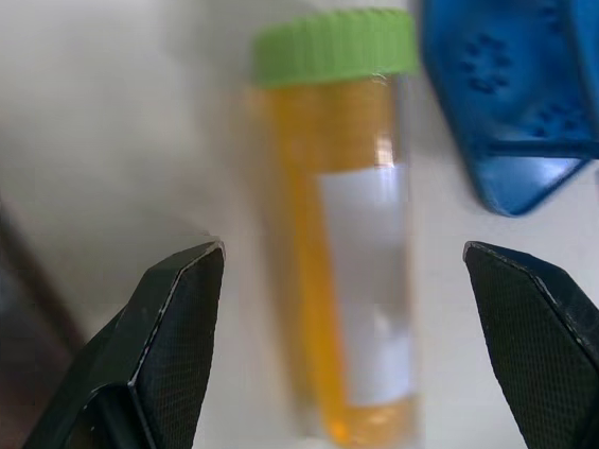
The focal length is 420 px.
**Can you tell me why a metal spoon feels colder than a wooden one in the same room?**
Metal conducts heat away from your hand faster than wood does.

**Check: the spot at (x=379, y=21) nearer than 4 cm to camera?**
no

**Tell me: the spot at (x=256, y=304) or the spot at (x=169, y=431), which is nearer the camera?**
the spot at (x=169, y=431)

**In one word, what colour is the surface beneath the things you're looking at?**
White

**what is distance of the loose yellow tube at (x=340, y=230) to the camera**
8.9 cm

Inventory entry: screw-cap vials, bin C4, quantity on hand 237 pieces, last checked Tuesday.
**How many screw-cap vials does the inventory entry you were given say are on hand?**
237 pieces

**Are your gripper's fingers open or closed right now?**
Open

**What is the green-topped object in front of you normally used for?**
Holding small samples or contents

